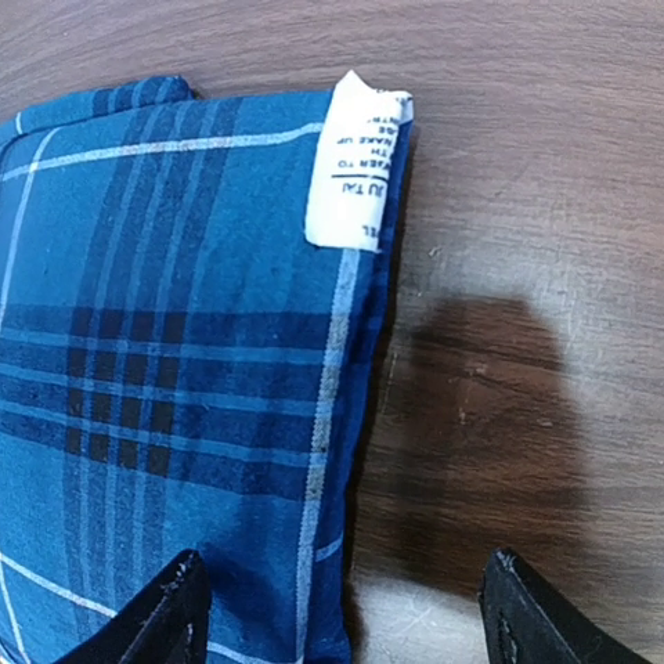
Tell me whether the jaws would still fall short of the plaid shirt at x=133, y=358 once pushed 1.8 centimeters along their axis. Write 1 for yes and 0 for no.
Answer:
1
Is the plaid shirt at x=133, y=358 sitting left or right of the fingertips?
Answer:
Left.
